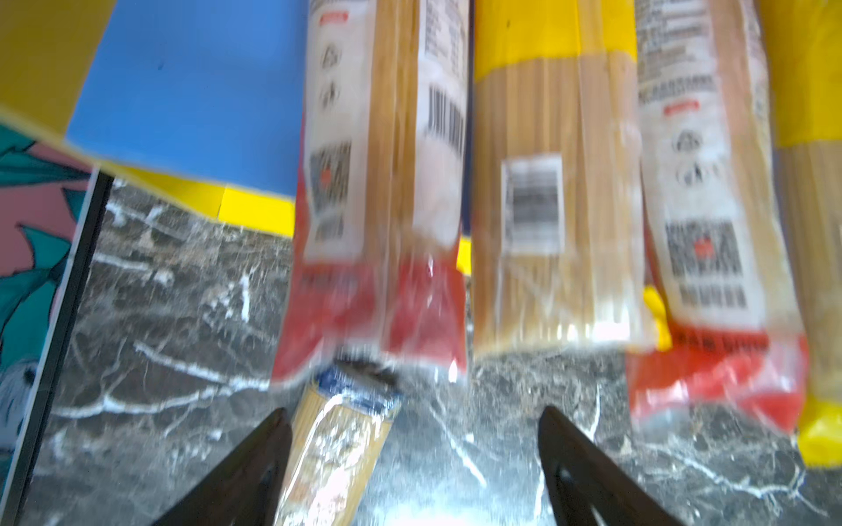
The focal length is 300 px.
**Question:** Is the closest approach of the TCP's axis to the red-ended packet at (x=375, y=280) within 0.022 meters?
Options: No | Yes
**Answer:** No

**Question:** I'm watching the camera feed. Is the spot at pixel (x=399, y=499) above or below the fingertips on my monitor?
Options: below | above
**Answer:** below

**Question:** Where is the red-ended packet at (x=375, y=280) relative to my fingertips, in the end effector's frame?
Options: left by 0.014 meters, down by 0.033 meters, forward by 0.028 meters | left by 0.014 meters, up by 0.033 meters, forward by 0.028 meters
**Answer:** left by 0.014 meters, up by 0.033 meters, forward by 0.028 meters

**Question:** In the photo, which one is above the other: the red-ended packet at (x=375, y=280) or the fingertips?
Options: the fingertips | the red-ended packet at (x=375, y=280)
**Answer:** the red-ended packet at (x=375, y=280)

